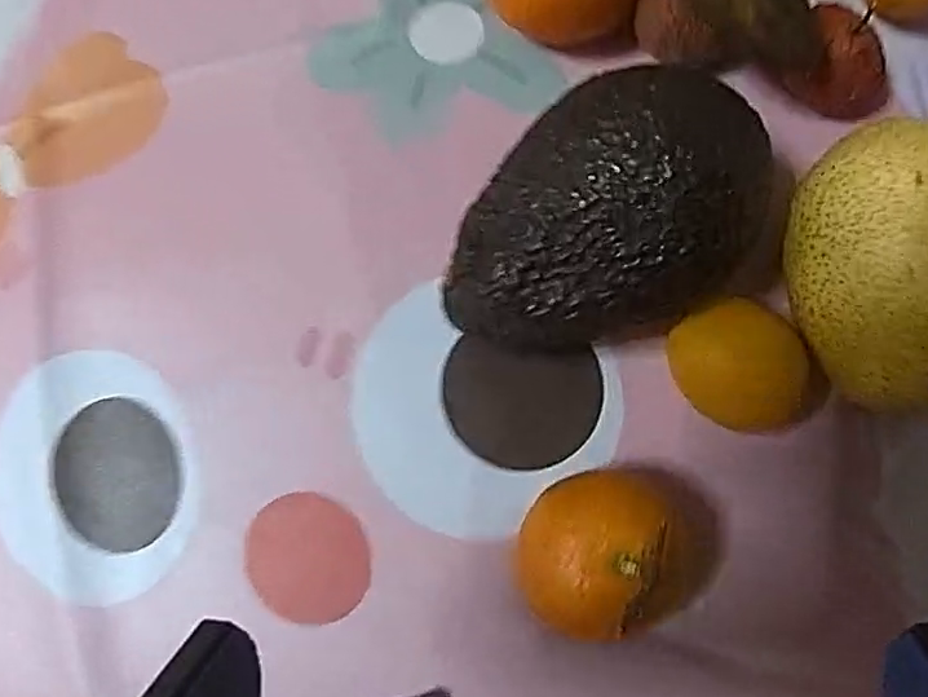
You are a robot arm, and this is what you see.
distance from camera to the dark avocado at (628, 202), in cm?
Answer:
15.9 centimeters
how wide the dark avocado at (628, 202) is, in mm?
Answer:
54 millimeters
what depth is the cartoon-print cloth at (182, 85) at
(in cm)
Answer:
19.7 centimeters
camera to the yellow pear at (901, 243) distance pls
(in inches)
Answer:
6.2 inches
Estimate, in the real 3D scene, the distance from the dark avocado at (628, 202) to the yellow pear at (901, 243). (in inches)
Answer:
2.3 inches
